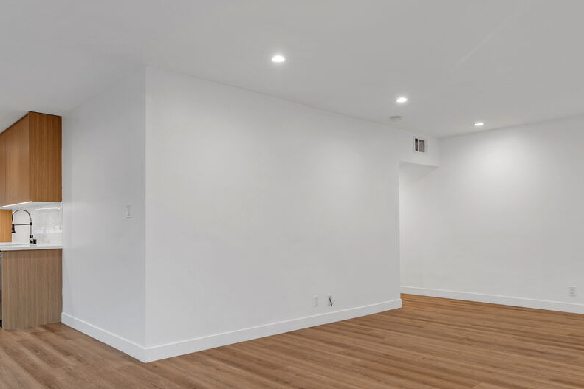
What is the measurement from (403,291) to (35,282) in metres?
5.63

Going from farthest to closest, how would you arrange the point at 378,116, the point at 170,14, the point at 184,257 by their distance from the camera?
the point at 378,116 → the point at 184,257 → the point at 170,14

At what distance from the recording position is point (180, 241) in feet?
13.2

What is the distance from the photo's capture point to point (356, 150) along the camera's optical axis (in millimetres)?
5932

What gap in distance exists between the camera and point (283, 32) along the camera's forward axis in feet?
10.9

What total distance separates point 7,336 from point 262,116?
3.58m

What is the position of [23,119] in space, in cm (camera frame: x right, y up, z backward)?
(-338, 94, -555)

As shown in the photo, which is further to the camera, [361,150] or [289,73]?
[361,150]

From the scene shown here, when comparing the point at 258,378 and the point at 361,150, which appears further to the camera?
the point at 361,150

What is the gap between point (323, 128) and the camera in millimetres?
5509

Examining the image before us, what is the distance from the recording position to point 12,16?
9.71ft

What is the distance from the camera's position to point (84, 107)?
4.98 metres

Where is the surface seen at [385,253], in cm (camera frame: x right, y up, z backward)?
(130, -83, -621)

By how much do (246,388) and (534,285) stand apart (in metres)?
4.99

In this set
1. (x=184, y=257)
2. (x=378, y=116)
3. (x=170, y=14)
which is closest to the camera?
(x=170, y=14)

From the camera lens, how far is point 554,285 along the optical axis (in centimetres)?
621

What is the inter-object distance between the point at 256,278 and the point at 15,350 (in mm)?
2364

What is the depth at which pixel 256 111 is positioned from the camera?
15.6ft

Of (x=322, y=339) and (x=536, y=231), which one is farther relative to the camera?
(x=536, y=231)

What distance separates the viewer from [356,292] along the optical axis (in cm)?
574

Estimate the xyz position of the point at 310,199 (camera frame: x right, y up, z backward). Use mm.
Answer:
(214, -65, -5268)

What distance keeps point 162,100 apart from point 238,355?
239 cm

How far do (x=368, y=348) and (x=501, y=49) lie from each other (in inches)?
112
